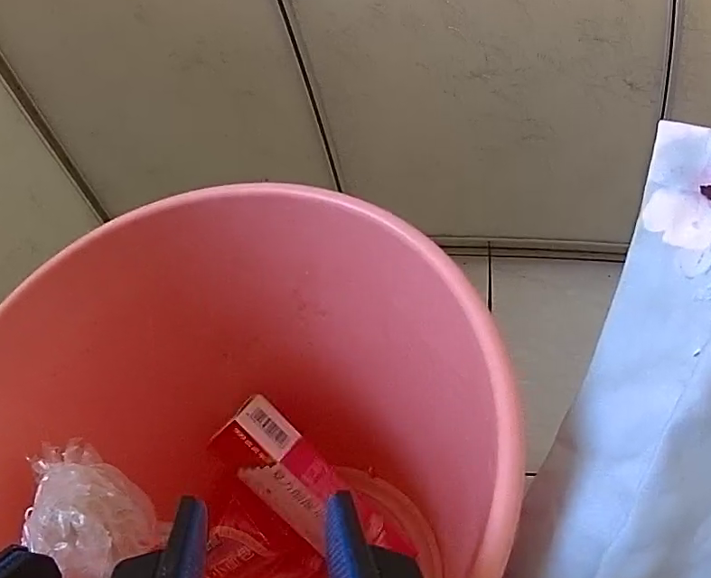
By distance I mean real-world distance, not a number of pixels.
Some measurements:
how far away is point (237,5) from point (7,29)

I'd say 30.0cm.

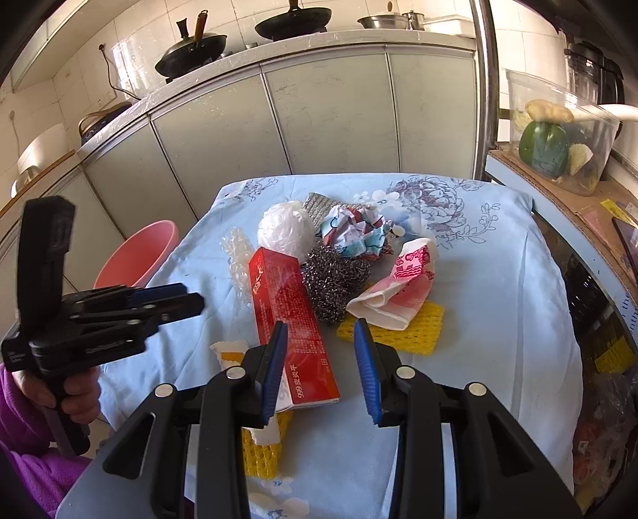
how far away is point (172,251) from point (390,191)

I'd say 35.1cm.

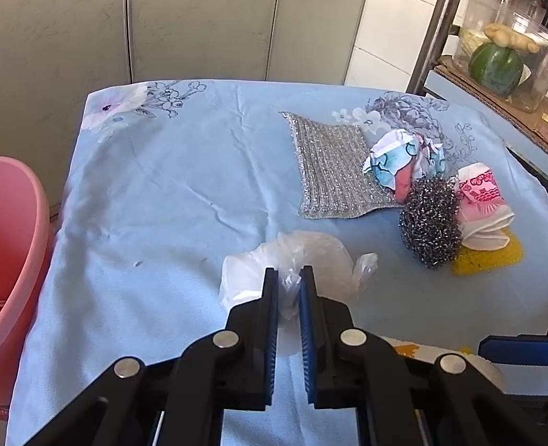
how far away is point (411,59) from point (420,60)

I'd say 49.4cm.

